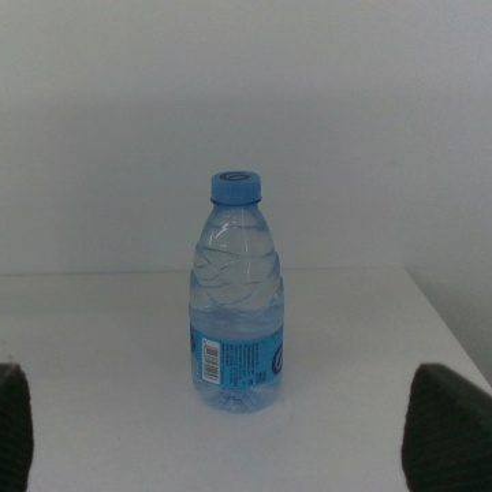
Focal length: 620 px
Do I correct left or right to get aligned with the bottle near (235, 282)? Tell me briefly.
Looks like right.
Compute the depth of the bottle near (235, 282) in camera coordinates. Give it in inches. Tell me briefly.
About 15.5in.
